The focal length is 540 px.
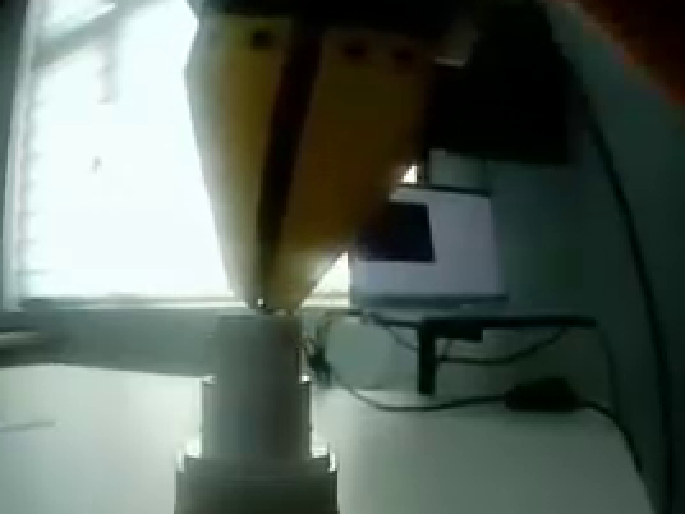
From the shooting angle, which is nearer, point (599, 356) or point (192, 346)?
point (599, 356)

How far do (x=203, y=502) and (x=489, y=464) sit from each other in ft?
1.235

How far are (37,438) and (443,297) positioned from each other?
0.762 metres

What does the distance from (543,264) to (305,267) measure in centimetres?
112.3

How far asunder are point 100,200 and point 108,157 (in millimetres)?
168

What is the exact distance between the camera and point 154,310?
164.3cm

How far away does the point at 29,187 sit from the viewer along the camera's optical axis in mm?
2035

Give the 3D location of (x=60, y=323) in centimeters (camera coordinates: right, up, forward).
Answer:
(-104.7, -22.5, 181.9)

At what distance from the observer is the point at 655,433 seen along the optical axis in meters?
0.996

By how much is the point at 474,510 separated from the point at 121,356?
1.623 m

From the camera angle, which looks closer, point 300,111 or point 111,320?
point 300,111

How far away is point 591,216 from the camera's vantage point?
1.093 m

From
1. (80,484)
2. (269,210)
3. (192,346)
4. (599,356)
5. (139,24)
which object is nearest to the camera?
(269,210)

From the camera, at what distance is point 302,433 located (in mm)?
90

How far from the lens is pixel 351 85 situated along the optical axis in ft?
0.299

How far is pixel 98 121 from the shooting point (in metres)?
1.911

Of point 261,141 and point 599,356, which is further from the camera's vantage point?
point 599,356

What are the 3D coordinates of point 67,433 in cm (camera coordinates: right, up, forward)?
(-27.2, -17.2, 47.1)

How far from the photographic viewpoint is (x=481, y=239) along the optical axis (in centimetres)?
109.9

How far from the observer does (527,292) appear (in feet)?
3.712

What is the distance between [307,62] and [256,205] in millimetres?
28

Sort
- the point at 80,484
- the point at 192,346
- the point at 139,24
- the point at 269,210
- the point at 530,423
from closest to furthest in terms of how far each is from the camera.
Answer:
the point at 269,210, the point at 80,484, the point at 530,423, the point at 192,346, the point at 139,24

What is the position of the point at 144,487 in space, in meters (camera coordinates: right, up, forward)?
(-0.130, -0.153, 0.322)
